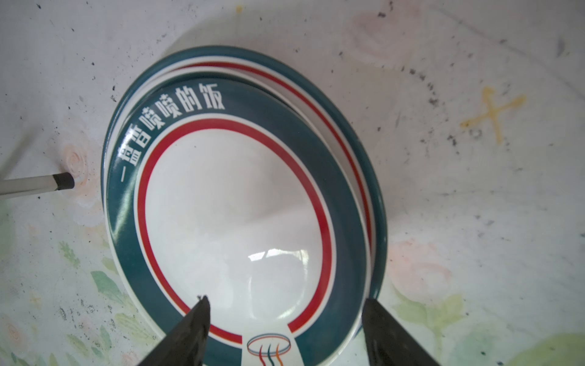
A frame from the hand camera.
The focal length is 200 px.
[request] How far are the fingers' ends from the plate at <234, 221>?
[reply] Around 65 mm.
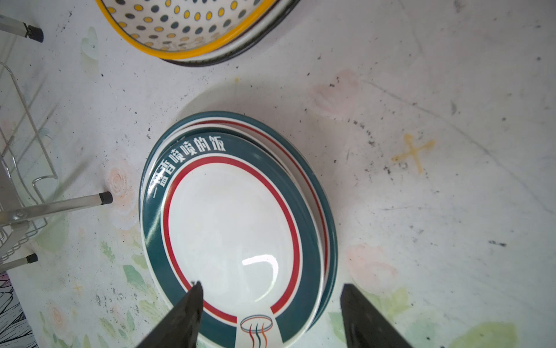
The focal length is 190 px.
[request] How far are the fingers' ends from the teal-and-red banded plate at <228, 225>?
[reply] Around 102 mm.
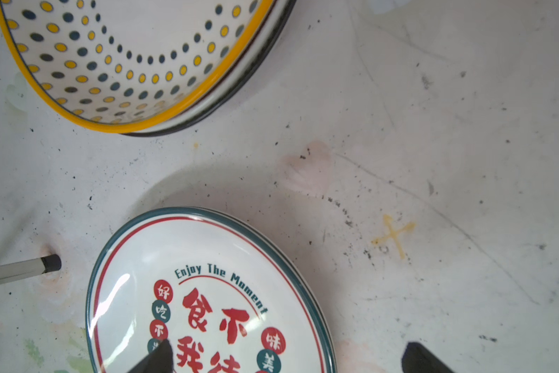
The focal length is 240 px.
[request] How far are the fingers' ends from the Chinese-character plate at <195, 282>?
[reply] Around 107 mm.
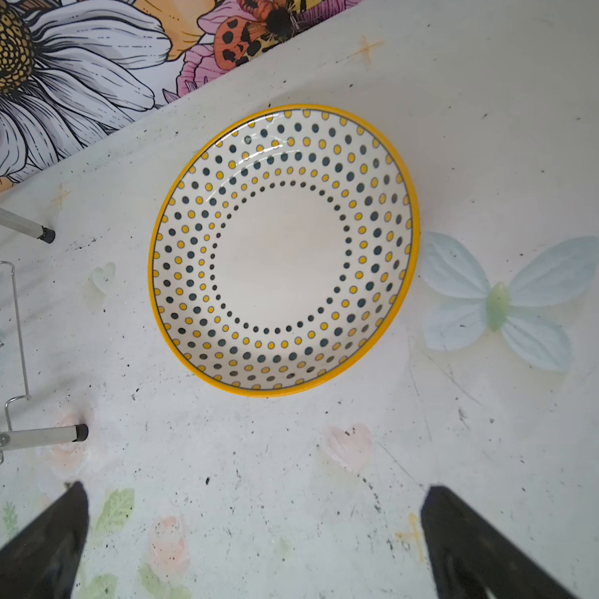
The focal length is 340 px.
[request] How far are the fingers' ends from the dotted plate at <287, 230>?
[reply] Around 213 mm.
